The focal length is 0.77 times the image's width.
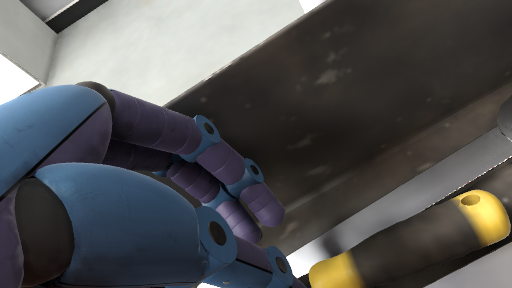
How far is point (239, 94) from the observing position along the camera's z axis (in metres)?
0.196

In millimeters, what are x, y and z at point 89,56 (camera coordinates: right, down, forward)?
(-958, -503, 2273)

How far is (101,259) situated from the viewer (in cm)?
8.5

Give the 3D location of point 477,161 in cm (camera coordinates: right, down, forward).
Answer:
(12.4, 1.0, 22.1)

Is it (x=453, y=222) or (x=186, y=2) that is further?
(x=186, y=2)

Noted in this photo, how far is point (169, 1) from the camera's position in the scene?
7.137 feet

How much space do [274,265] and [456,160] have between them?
13.8 cm

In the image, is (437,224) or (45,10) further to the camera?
(45,10)

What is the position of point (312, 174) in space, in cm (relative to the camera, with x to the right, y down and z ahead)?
(3.6, 2.0, 25.4)

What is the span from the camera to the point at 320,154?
0.798ft

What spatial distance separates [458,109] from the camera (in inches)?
9.76

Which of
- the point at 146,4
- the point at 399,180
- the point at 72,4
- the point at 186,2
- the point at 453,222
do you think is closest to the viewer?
the point at 453,222

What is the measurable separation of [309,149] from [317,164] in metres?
0.016

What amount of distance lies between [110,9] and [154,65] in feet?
2.924

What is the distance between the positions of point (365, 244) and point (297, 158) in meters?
0.063

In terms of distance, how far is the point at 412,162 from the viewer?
0.807ft

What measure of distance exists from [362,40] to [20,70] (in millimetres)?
2459

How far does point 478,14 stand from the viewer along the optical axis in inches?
7.97

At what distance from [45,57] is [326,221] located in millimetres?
2637

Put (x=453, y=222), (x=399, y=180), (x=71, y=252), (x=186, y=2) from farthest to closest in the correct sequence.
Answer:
(x=186, y=2)
(x=399, y=180)
(x=453, y=222)
(x=71, y=252)

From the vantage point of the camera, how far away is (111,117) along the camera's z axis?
12.5cm

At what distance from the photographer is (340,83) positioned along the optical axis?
209mm

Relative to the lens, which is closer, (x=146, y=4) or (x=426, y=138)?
(x=426, y=138)
